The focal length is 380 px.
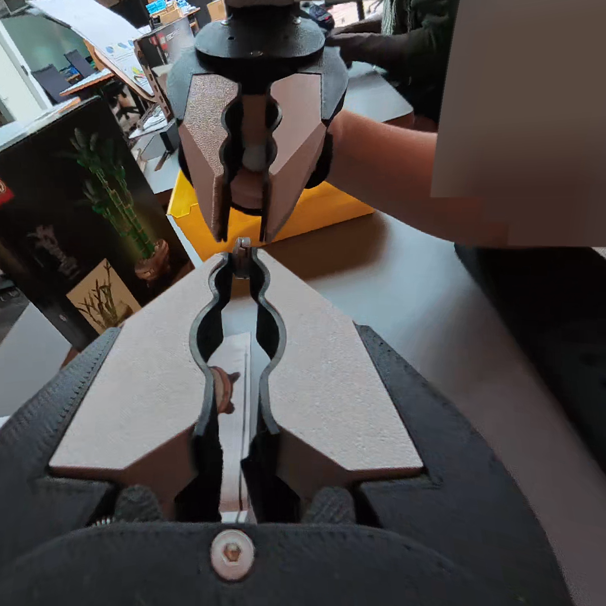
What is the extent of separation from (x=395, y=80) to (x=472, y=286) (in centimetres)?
71.5

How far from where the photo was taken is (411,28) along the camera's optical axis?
859 mm

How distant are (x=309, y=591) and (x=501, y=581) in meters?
0.027

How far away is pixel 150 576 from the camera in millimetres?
47

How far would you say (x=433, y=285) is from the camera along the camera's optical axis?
437 mm

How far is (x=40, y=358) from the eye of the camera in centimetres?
49.9

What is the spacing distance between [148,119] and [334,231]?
1.105m

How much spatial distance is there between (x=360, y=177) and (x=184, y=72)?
0.193m

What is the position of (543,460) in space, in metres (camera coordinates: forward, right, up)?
(0.293, 0.157, -0.105)

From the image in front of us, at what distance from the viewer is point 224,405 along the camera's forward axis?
377 mm

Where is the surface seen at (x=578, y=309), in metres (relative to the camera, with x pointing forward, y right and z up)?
(0.350, 0.216, -0.003)

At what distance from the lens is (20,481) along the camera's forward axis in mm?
57

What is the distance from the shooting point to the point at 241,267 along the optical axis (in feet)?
0.459

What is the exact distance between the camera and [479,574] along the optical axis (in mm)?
57

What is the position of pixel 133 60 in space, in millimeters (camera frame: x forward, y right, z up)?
(1141, -561, 799)

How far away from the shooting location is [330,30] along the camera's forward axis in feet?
3.154
